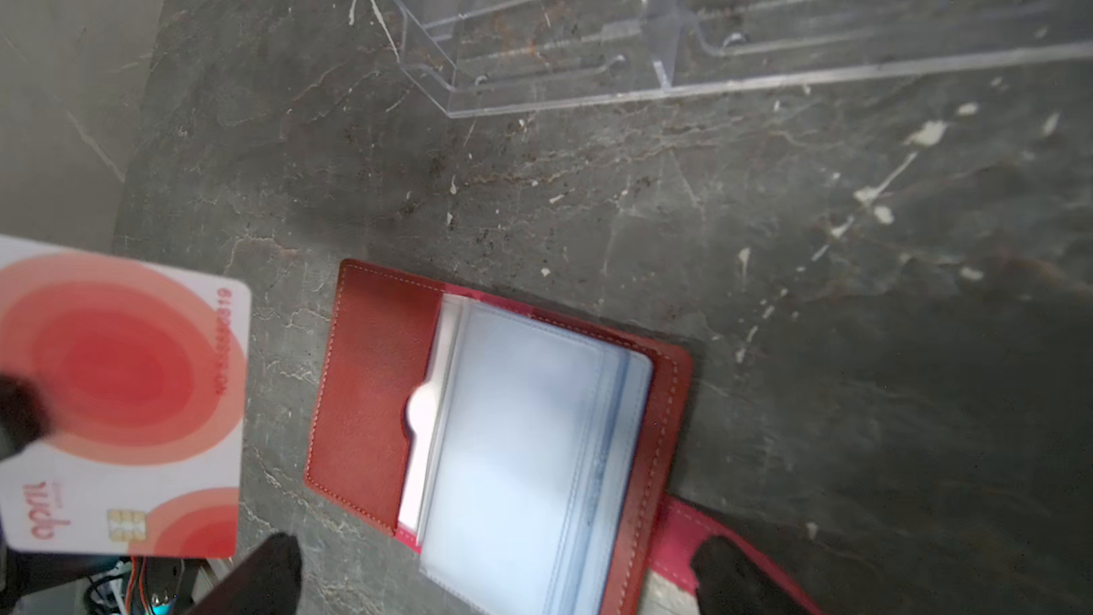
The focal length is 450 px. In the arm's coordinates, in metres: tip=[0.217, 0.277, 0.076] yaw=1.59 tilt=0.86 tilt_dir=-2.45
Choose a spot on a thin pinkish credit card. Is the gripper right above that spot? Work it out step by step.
Thin pinkish credit card: pixel (121, 336)
Spot straight below the gripper: (603, 497)
Gap right in the image ≈ -0.067 m
Gap up in the image ≈ 0.043 m
Image right, in the arm's axes = (cos(yaw), sin(yaw)) = (cos(1.59), sin(1.59)) = (-0.019, 1.000)
Image up, in the arm's axes = (-sin(yaw), cos(yaw)) = (-1.000, -0.019)
Move = gap right × image right + gap up × image up = -0.067 × (-0.019, 1.000) + 0.043 × (-1.000, -0.019) = (-0.042, -0.068) m
New position = tip + move = (0.217, 0.277) + (-0.042, -0.068) = (0.175, 0.209) m
Length of the move = √((-0.042)² + (-0.068)²) = 0.080 m
Lined up (within 0.02 m)? 0.080 ≥ 0.02, so no
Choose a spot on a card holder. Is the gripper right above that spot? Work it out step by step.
Card holder: pixel (387, 303)
Spot straight below the gripper: (603, 497)
Gap right in the image ≈ -0.095 m
Gap up in the image ≈ 0.066 m
Image right, in the arm's axes = (cos(yaw), sin(yaw)) = (cos(1.59), sin(1.59)) = (-0.019, 1.000)
Image up, in the arm's axes = (-sin(yaw), cos(yaw)) = (-1.000, -0.019)
Move = gap right × image right + gap up × image up = -0.095 × (-0.019, 1.000) + 0.066 × (-1.000, -0.019) = (-0.064, -0.096) m
New position = tip + move = (0.217, 0.277) + (-0.064, -0.096) = (0.153, 0.181) m
Length of the move = √((-0.064)² + (-0.096)²) = 0.115 m
Lined up (within 0.02 m)? 0.115 ≥ 0.02, so no
